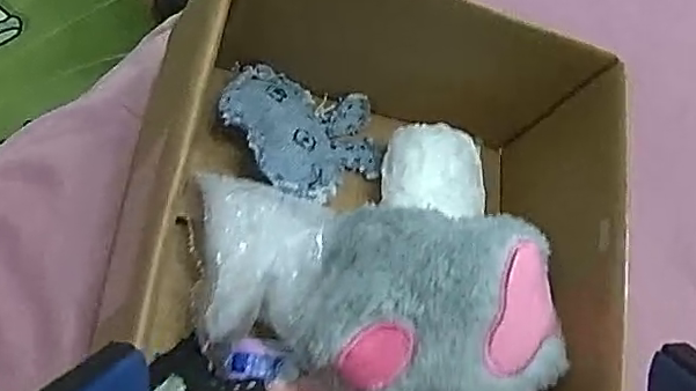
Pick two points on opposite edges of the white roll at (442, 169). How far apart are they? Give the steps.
Real size: about 4.1 cm
Opposite edges: (381, 165), (483, 173)
Apparent size = sqrt((483 - 381)^2 + (173 - 165)^2) = 102 px
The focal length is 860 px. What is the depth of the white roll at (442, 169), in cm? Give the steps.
Distance = focal length * real size / apparent size = 860 * 4.1 / 102 = 34.6 cm
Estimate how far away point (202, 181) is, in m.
0.308
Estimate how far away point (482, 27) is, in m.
0.308
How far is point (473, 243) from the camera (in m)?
0.259
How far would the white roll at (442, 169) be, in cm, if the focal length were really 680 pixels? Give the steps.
Distance = focal length * real size / apparent size = 680 * 4.1 / 102 = 27.3 cm
